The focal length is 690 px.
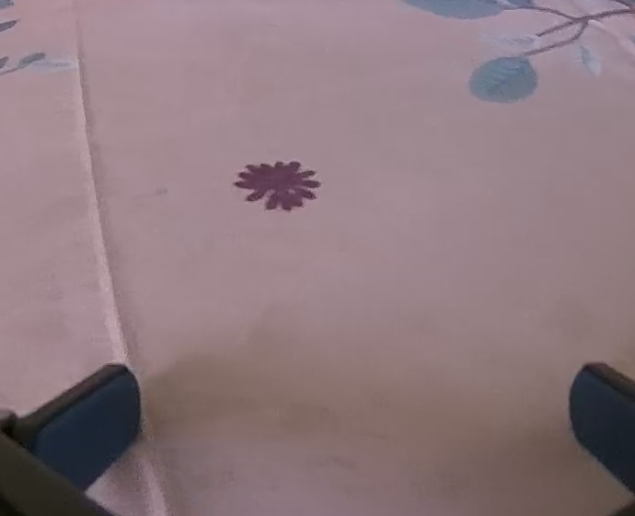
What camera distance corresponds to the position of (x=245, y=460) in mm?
144

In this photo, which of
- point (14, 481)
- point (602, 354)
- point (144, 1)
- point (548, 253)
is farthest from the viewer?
point (144, 1)

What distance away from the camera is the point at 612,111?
243mm

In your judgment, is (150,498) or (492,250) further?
(492,250)

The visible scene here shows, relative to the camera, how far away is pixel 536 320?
0.17 m

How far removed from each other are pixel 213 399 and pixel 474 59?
0.604 feet

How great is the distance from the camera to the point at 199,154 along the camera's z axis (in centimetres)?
22.3

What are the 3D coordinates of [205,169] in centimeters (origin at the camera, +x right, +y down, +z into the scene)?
(-3.6, -2.8, 21.8)

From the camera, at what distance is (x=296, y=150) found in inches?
8.82

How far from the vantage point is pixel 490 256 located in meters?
0.19

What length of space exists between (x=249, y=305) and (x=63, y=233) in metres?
0.07

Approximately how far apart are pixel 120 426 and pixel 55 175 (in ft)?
0.38

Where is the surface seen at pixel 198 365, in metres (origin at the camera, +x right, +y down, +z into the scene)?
(-0.029, 0.026, 0.162)

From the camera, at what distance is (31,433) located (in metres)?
0.10

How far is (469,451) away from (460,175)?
0.325 feet

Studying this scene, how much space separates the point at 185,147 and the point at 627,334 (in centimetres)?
15.1

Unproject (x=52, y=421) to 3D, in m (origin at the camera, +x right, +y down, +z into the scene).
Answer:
(-0.044, 0.028, 0.105)

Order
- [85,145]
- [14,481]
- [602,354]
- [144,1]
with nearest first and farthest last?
[14,481] → [602,354] → [85,145] → [144,1]

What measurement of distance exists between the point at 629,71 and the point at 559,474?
0.20m

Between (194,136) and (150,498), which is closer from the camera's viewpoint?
(150,498)

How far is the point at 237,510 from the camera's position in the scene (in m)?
0.14

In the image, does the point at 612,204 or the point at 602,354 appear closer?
the point at 602,354

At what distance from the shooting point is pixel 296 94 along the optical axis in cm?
24.9
